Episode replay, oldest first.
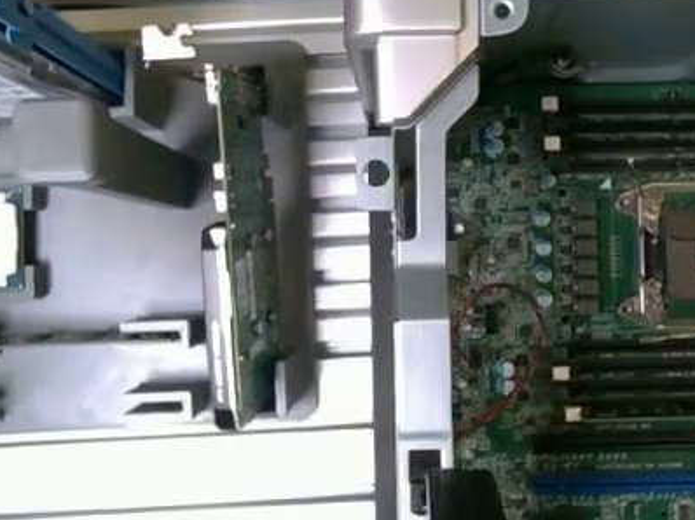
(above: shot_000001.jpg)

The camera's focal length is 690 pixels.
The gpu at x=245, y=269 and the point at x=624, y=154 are 20.1 centimetres apart.
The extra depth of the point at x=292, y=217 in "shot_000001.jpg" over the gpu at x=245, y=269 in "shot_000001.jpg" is 6.5 centimetres.
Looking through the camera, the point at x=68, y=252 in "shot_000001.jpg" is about 38.6 centimetres away.
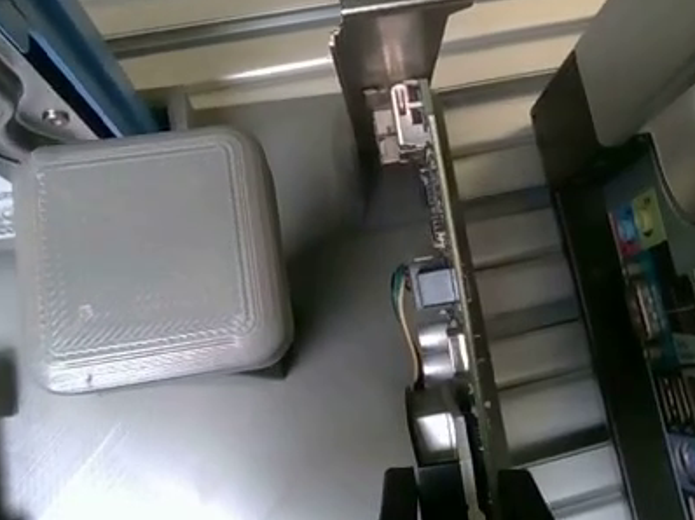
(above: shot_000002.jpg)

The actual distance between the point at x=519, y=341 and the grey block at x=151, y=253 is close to 16.5 centimetres.
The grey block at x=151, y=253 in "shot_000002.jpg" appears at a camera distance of 8.1 centimetres.
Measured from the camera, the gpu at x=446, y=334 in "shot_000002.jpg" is 13.9 centimetres away.
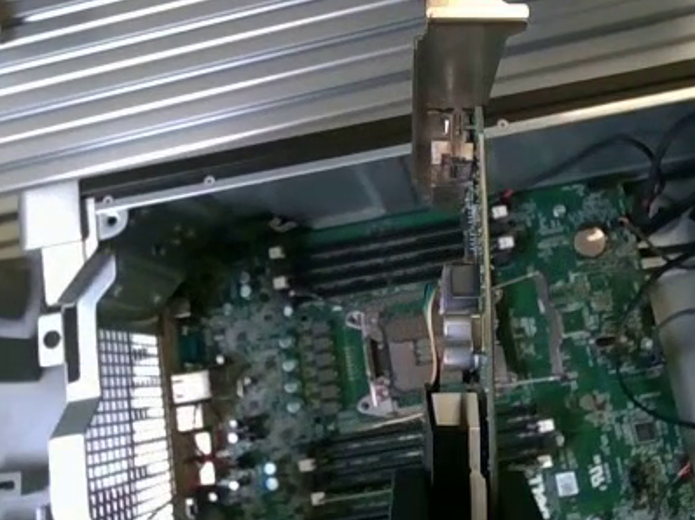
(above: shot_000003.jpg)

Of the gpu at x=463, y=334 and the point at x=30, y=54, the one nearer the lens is the gpu at x=463, y=334.
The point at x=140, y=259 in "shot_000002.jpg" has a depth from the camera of 8.1 centimetres.
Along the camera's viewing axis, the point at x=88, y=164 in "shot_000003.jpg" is 52.8 centimetres out.
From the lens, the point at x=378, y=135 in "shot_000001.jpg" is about 22.8 centimetres away.
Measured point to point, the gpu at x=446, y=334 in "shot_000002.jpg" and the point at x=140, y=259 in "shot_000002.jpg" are 7.5 centimetres apart.
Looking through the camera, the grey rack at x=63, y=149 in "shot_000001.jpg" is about 24.1 centimetres away.
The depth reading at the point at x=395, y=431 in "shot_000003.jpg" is 43.6 centimetres.
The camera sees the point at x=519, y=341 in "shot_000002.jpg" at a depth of 22.3 centimetres.
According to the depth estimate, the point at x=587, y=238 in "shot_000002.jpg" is 21.6 centimetres from the camera.
